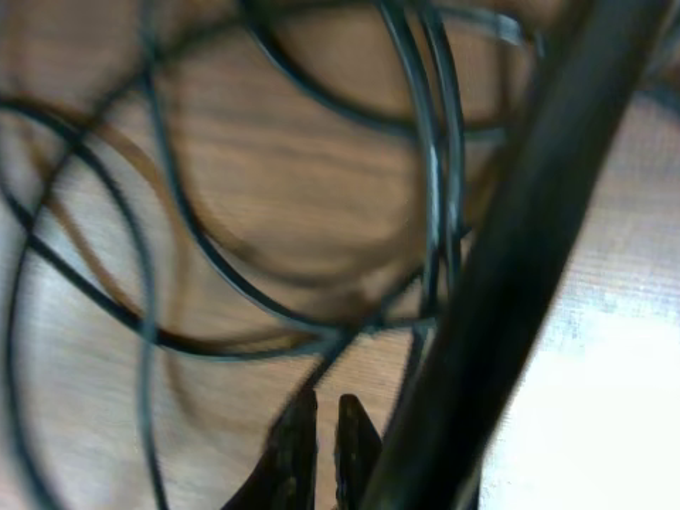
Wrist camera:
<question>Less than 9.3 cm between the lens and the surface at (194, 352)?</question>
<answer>No</answer>
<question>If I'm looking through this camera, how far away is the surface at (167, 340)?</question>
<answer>21.6 cm</answer>
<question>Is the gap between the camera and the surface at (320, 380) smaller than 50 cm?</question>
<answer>Yes</answer>
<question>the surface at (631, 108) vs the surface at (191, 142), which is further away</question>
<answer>The surface at (191, 142)</answer>
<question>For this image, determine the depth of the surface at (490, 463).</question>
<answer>19.8 cm</answer>
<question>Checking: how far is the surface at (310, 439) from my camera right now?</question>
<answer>7.2 cm</answer>
